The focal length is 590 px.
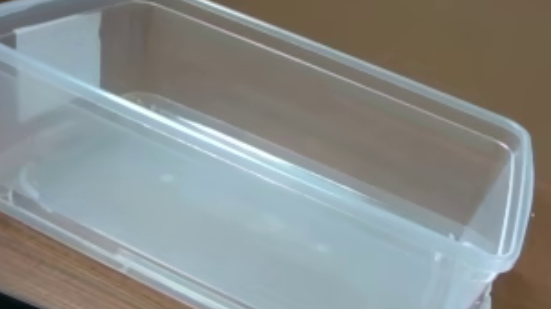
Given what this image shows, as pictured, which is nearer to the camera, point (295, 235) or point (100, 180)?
point (295, 235)

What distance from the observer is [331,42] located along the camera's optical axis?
24.86 inches

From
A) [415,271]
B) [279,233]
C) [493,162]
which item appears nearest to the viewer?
[415,271]

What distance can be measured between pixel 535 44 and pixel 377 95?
0.209 metres

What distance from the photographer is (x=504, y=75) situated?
56.6 cm

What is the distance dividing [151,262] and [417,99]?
21.5cm

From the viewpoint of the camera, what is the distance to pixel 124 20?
1.569 feet

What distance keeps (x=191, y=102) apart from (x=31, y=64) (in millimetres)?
218

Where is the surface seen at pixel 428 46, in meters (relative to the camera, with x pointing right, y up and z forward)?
(0.153, 0.107, 0.588)

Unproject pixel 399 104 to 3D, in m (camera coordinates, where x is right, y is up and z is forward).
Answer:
(0.091, 0.036, 0.430)

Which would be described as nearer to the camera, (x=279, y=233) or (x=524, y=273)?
(x=279, y=233)

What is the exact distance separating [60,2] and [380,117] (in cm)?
23.4

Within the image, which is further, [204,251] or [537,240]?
[537,240]

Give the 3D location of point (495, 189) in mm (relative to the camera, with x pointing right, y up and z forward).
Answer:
(153, -25, 400)

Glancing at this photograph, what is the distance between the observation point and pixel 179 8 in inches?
18.92

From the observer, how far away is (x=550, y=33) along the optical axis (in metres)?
0.536

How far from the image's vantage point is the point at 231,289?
0.341 meters

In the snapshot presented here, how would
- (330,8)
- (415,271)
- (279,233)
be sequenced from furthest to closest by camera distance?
(330,8)
(279,233)
(415,271)

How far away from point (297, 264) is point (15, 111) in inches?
6.88

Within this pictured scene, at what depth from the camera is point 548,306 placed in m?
0.406

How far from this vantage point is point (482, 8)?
55.3 cm

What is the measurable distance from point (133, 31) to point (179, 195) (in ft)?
0.740

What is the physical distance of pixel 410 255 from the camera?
0.267 meters
